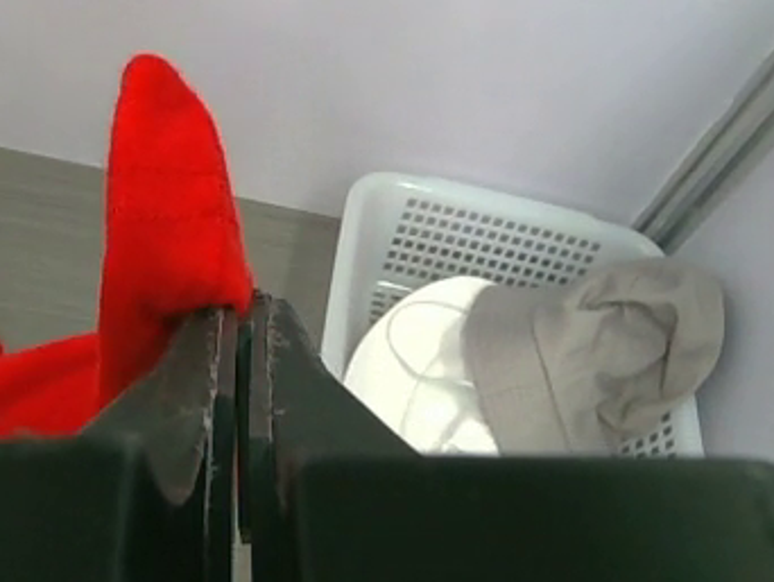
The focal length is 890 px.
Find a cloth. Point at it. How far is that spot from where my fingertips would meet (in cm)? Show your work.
Where the fingertips would meet: pixel (249, 314), depth ≈ 14.9 cm
Cloth: pixel (582, 365), depth ≈ 61.6 cm
Ahead = object depth - fingertip depth = 61.6 - 14.9 = 46.7 cm
Right of the fingertips ≈ 22.4 cm
Down from the fingertips ≈ 9.2 cm
Straight-line distance = √(ahead² + right² + down²) = √(46.7² + 22.4² + 9.2²) = 52.6 cm
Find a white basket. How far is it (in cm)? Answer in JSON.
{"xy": [415, 232], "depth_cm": 74.1}
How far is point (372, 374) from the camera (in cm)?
66.5
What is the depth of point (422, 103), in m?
0.69
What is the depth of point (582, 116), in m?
0.68
